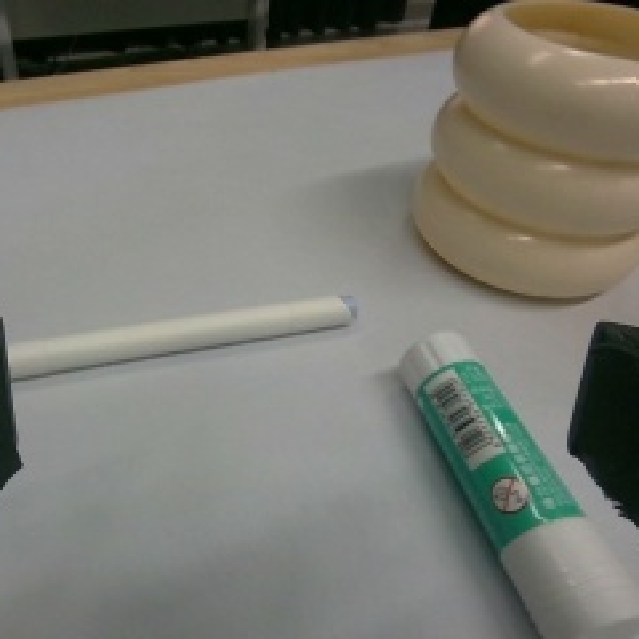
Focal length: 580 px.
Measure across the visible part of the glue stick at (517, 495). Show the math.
Real span ≈ 2.4 cm
Edges: (481, 520), (554, 471)
Span in pixels = √((554 - 481)² + (520 - 471)²) = 88 px
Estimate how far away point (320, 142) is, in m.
0.354
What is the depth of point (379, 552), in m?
0.166
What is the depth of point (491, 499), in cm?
16.3
